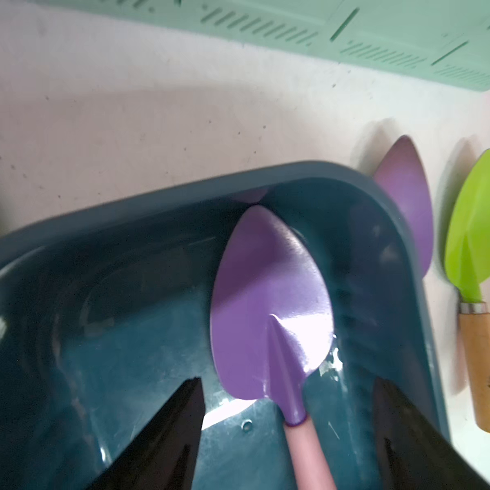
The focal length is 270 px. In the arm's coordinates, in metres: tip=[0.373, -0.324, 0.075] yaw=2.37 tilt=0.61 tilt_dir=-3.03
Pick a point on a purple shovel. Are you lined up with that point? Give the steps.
Purple shovel: pixel (272, 317)
Going straight down, the gripper lands at: (241, 339)
Offset right in the picture ≈ 0.017 m
Offset up in the picture ≈ 0.010 m
Picture right, in the arm's axes = (cos(yaw), sin(yaw)) = (cos(2.37), sin(2.37)) = (-0.717, 0.697)
Picture up, in the arm's axes = (-sin(yaw), cos(yaw)) = (-0.697, -0.717)
Move = offset right × picture right + offset up × picture up = 0.017 × (-0.717, 0.697) + 0.010 × (-0.697, -0.717) = (-0.019, 0.005) m
New position = tip + move = (0.373, -0.324) + (-0.019, 0.005) = (0.354, -0.319) m
Distance to move = √((-0.019)² + 0.005²) = 0.01965 m
Lined up (within 0.02 m)? 0.01965 < 0.02, so yes
